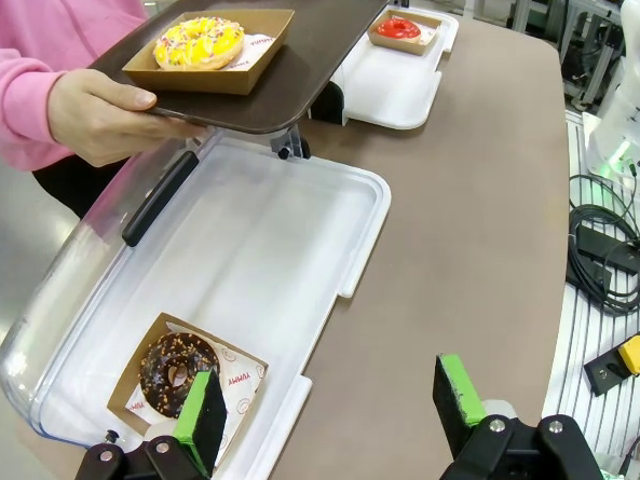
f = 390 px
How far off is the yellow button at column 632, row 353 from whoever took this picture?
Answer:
approximately 46.9 centimeters
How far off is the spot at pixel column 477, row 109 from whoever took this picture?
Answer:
approximately 62.0 centimeters
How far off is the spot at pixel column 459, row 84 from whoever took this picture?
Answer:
approximately 66.2 centimeters
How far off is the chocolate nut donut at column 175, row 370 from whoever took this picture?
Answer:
approximately 37.7 centimeters
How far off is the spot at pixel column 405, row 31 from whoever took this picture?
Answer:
approximately 71.1 centimeters
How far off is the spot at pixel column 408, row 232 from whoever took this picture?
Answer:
approximately 49.0 centimeters
